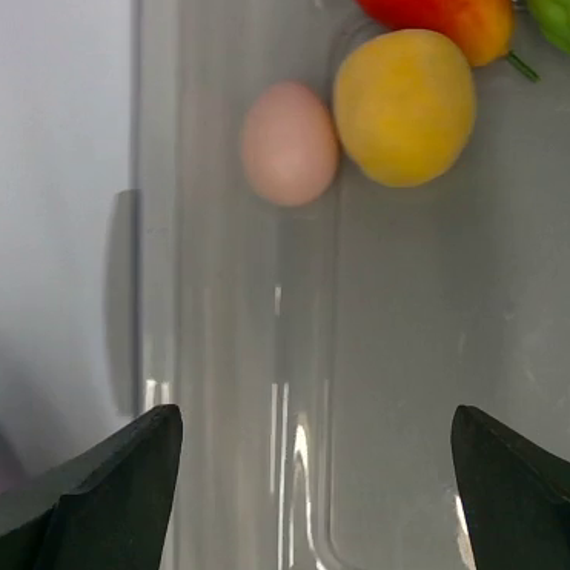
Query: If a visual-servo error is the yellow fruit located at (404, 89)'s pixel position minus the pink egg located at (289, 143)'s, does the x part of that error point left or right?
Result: right
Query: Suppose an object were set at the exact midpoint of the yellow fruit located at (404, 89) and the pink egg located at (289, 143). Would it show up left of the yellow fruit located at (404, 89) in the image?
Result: yes
